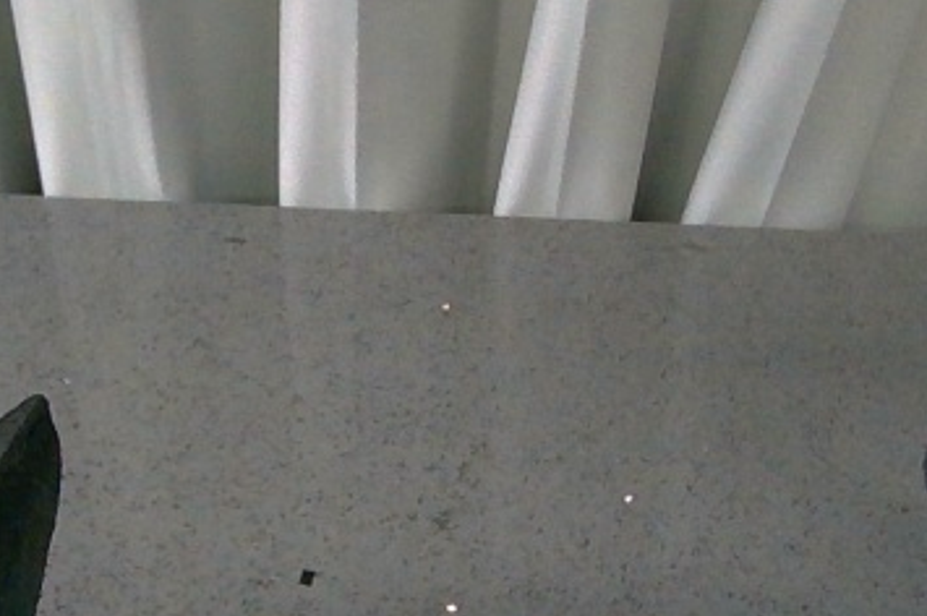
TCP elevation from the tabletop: 0.269 metres
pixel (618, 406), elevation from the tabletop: 0.000 metres
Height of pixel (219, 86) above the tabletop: 0.074 metres
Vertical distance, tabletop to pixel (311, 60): 0.107 metres
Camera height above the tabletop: 0.340 metres
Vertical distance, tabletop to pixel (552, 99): 0.087 metres
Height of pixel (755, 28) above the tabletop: 0.136 metres
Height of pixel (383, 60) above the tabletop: 0.107 metres
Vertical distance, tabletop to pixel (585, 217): 0.000 metres
